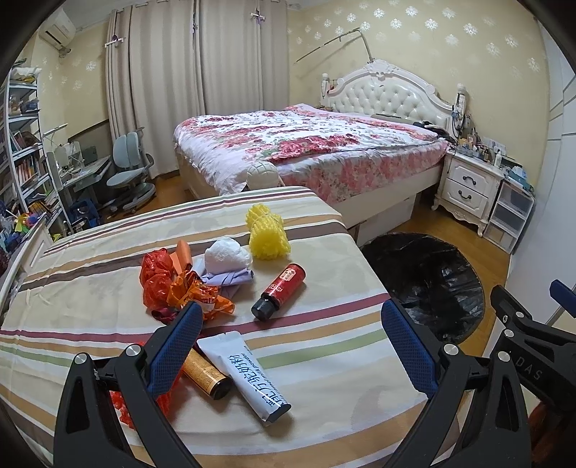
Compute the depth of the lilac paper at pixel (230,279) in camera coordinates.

Looks like 227mm.

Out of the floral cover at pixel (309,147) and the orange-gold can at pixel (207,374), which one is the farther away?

The floral cover, it's more distant.

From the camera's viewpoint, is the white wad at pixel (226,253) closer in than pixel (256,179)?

Yes

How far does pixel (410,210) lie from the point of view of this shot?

About 1453mm.

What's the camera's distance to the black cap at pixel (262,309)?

The black cap at pixel (262,309) sits about 199mm away.

